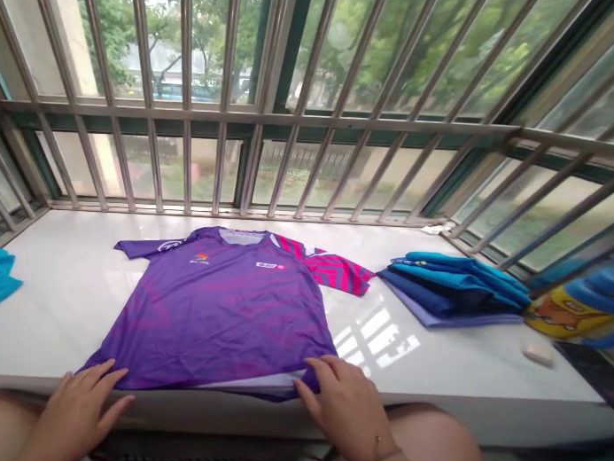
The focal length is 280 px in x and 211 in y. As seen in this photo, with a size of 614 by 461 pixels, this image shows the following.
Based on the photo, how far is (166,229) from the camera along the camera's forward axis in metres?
0.915

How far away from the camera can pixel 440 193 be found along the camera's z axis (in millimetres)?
1193

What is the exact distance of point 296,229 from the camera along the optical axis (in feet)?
3.312

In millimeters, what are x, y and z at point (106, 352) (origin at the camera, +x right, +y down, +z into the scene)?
(-362, 302, 416)

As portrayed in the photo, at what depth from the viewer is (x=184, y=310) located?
22.08 inches

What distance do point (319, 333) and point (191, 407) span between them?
429 millimetres

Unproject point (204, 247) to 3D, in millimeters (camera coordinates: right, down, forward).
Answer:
(-304, 67, 779)

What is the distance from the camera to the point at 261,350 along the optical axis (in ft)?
1.756

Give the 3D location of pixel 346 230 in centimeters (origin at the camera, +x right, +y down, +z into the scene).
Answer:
(12.2, 0.1, 107.3)

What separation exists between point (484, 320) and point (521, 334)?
0.235 feet

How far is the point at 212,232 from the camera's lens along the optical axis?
0.842 m

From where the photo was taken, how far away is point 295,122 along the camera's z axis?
0.799m

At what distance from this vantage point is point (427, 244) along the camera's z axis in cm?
110.9

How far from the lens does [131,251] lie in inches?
26.56

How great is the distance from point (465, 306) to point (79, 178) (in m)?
2.518
